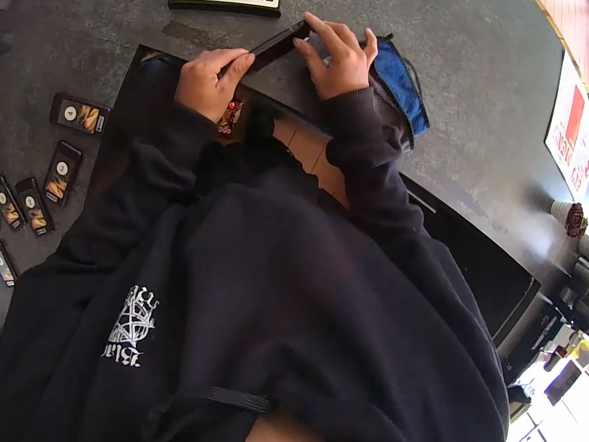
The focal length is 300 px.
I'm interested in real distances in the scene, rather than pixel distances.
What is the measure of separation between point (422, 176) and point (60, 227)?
598 millimetres

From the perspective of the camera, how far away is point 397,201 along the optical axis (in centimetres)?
34.3

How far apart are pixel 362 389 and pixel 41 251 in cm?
51.8

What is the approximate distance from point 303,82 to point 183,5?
19.4 cm

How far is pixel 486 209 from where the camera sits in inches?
20.46

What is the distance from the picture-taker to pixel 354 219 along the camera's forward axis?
1.156 ft

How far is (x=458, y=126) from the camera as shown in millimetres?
444

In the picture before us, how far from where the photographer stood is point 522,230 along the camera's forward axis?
0.578 meters

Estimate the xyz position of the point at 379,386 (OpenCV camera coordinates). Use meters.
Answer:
(0.058, 0.104, 0.165)

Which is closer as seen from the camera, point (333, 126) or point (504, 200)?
point (333, 126)

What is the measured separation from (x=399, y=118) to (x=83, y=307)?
1.439 ft

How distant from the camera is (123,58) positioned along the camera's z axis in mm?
306

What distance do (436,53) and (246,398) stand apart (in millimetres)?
505

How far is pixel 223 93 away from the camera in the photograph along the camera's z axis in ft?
0.986

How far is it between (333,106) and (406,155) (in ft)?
0.582

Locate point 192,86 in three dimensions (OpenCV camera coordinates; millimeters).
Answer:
(-105, -145, 282)

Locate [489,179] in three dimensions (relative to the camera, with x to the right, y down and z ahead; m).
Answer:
(0.389, -0.074, 0.496)

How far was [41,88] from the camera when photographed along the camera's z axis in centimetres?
28.3

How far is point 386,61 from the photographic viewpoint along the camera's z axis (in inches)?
14.80
